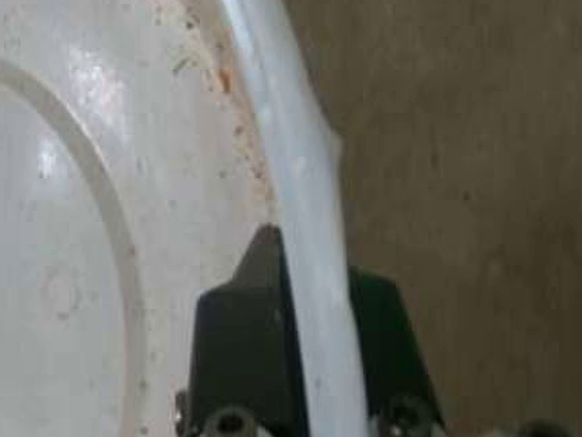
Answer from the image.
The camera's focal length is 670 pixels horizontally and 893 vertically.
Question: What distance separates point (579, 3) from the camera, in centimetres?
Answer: Close to 69.3 cm.

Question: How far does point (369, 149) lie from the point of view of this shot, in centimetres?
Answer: Roughly 76.0 cm.

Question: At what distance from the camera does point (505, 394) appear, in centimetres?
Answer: I'd say 73.0 cm.

